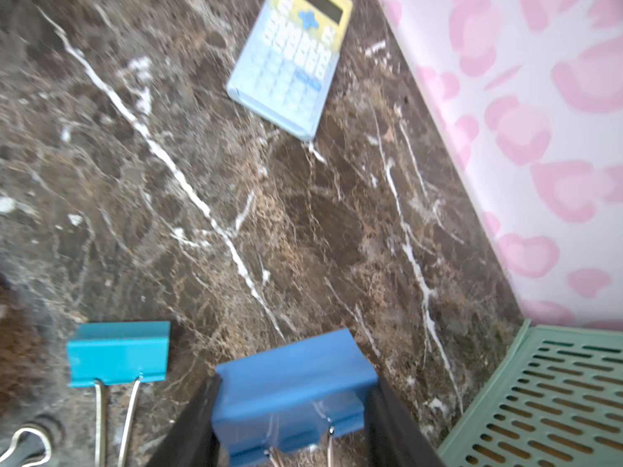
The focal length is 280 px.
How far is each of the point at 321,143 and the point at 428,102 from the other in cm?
17.4

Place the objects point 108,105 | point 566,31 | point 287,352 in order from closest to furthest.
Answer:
point 287,352 → point 108,105 → point 566,31

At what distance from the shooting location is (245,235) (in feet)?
0.71

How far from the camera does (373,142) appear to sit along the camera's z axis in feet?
0.97

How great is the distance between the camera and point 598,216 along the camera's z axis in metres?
0.30

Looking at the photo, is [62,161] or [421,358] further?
[421,358]

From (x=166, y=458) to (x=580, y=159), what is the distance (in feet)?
1.30

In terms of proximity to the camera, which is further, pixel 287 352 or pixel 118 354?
pixel 118 354

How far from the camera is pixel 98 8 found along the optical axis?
195 millimetres

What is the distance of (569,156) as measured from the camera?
30.3 cm

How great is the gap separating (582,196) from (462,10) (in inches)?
8.75

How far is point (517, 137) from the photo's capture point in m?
0.33

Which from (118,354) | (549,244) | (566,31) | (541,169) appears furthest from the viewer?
(549,244)

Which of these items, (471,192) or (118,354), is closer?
(118,354)

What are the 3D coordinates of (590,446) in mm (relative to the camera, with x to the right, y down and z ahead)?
(200, 144, 220)

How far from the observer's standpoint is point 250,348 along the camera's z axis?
0.669 ft

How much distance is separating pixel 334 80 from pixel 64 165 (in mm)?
244

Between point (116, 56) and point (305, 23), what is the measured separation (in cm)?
16.5

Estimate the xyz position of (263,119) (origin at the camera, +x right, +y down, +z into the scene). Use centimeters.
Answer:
(-4.3, -9.3, 24.3)

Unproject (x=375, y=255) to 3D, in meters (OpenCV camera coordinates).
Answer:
(0.060, 0.020, 0.272)

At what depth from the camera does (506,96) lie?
1.060 feet

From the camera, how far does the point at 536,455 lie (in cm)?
22.9

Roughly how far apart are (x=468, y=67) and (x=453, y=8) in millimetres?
61
